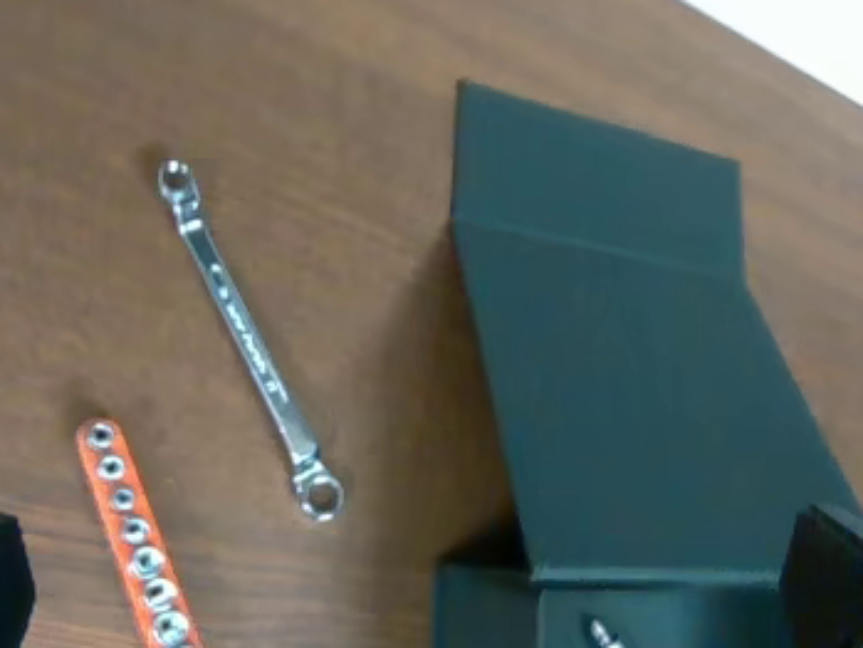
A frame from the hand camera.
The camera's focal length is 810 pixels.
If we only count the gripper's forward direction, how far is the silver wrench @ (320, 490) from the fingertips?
0.204 m
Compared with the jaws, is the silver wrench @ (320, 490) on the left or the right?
left
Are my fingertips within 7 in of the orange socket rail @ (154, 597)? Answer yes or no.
no
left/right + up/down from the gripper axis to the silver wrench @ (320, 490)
0.040 m to the left; 0.171 m down
